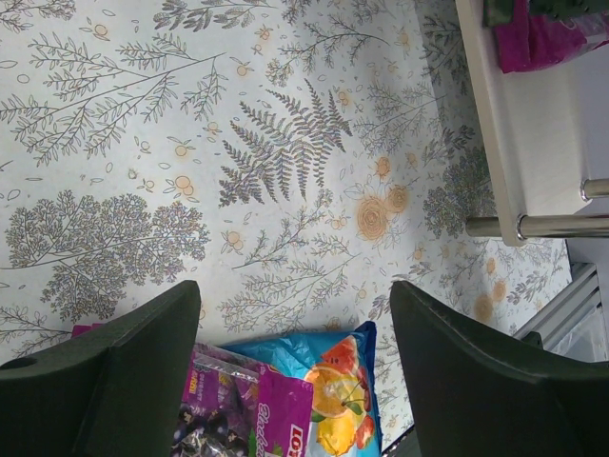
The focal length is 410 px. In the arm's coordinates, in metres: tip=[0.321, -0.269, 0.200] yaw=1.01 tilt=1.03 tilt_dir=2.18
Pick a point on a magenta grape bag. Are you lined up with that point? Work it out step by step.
Magenta grape bag: pixel (245, 407)
Spot straight below the gripper: (160, 265)
Gap right in the image ≈ 0.037 m
Gap up in the image ≈ -0.089 m
Image right, in the arm's axes = (cos(yaw), sin(yaw)) = (cos(1.01), sin(1.01)) = (0.532, 0.847)
Image up, in the arm's axes = (-sin(yaw), cos(yaw)) = (-0.847, 0.532)
Move = gap right × image right + gap up × image up = 0.037 × (0.532, 0.847) + (-0.089) × (-0.847, 0.532) = (0.095, -0.016) m
New position = tip + move = (0.321, -0.269) + (0.095, -0.016) = (0.416, -0.285) m
Distance to move = √(0.095² + (-0.016)²) = 0.096 m
Lined up (within 0.02 m)? 0.096 ≥ 0.02, so no
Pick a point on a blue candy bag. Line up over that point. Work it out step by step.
Blue candy bag: pixel (326, 359)
Spot straight below the gripper: (160, 265)
Gap right in the image ≈ 0.136 m
Gap up in the image ≈ -0.082 m
Image right, in the arm's axes = (cos(yaw), sin(yaw)) = (cos(1.01), sin(1.01)) = (0.532, 0.847)
Image up, in the arm's axes = (-sin(yaw), cos(yaw)) = (-0.847, 0.532)
Move = gap right × image right + gap up × image up = 0.136 × (0.532, 0.847) + (-0.082) × (-0.847, 0.532) = (0.142, 0.072) m
New position = tip + move = (0.321, -0.269) + (0.142, 0.072) = (0.463, -0.197) m
Distance to move = √(0.142² + 0.072²) = 0.159 m
Lined up before the move (within 0.02 m)? 0.159 ≥ 0.02, so no
